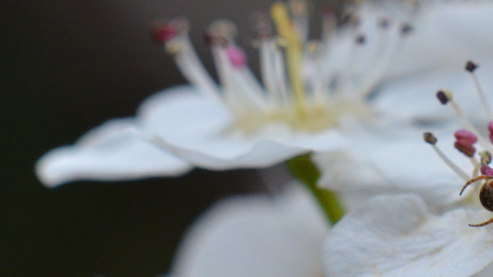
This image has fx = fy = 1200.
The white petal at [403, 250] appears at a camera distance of 4.7 cm.
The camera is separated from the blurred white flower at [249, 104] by 5.9 cm.
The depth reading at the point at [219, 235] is 7.2 cm.
